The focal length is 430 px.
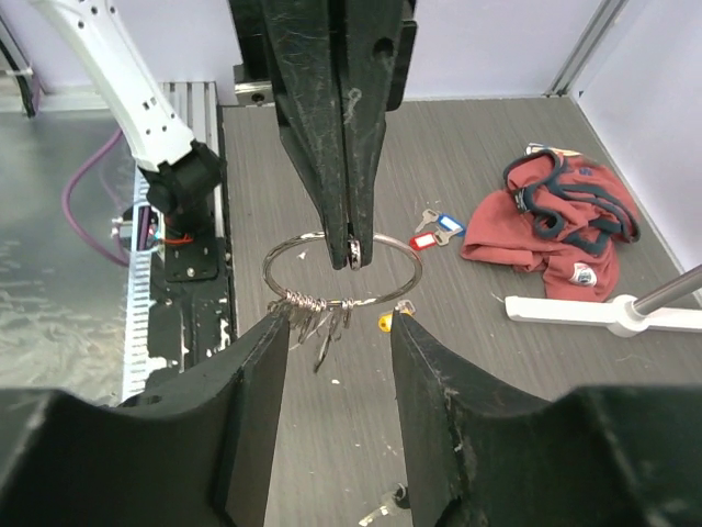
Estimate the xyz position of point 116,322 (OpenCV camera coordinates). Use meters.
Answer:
(-0.292, 0.069, 0.547)

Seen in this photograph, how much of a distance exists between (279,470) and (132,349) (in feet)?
0.766

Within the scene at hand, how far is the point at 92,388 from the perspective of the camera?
505mm

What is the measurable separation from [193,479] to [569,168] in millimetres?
764

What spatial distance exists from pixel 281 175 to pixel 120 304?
1.015 ft

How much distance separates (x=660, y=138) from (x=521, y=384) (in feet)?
1.678

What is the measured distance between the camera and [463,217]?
0.698m

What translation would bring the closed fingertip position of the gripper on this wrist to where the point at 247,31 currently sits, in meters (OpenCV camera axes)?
(-0.034, -0.105, 0.008)

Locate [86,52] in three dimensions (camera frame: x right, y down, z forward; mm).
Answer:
(-245, -205, 404)

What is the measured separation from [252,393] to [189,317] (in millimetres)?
506

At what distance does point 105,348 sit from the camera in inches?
20.83

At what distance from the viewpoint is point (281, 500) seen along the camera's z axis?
472 mm

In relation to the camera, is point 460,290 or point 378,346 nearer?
point 378,346

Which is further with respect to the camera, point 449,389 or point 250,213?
point 250,213

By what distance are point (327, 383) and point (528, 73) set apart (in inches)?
30.39

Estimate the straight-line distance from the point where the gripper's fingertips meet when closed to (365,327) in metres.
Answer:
0.441

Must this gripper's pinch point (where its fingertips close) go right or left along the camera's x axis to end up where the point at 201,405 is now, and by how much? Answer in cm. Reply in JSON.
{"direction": "left", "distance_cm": 2.0}

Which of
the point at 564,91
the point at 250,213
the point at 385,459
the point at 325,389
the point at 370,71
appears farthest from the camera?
the point at 564,91

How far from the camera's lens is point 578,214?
2.062ft

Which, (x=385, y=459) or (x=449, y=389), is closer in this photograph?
(x=449, y=389)

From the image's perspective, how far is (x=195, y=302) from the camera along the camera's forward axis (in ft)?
1.879

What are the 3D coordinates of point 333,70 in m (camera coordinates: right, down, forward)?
(-0.004, -0.068, 0.148)

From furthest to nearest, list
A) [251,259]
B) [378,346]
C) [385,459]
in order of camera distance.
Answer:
[251,259] → [378,346] → [385,459]

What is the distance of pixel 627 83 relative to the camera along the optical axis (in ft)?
2.563

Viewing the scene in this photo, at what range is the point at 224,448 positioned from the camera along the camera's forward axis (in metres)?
0.071

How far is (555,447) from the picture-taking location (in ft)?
0.133

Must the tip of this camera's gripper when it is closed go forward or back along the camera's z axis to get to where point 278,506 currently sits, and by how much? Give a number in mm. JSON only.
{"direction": "forward", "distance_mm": 319}
